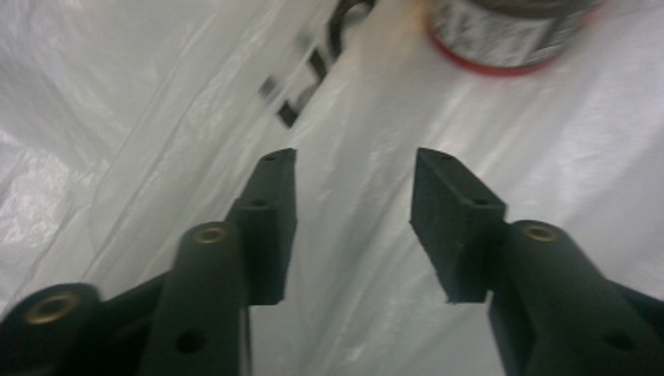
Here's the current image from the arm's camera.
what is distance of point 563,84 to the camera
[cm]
13.9 cm.
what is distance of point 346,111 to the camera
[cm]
15.3 cm.
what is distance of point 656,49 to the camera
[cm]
13.6 cm.
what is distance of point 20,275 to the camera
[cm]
16.2 cm.
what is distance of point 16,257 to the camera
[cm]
16.4 cm.
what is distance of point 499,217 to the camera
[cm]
7.8 cm.
